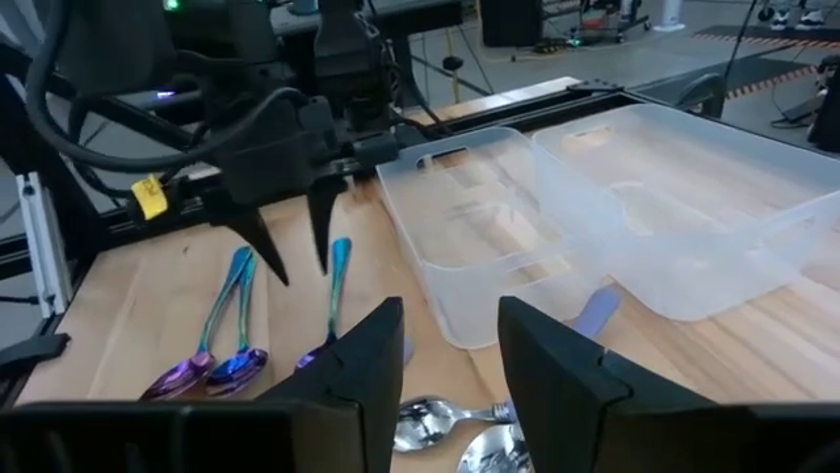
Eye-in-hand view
Input: Sweeping your eyes across the image from right to left, which do you reach first, the slim blue-teal handle seen at (343, 245) or the iridescent spoon seen at (190, 369)?
[1] the iridescent spoon
[2] the slim blue-teal handle
Output: 2
Input: Scanning the image column by column from left to right, which do you reach first, the slim blue-teal handle seen at (343, 245) or the iridescent spoon seen at (190, 369)?
[1] the slim blue-teal handle
[2] the iridescent spoon
Output: 2
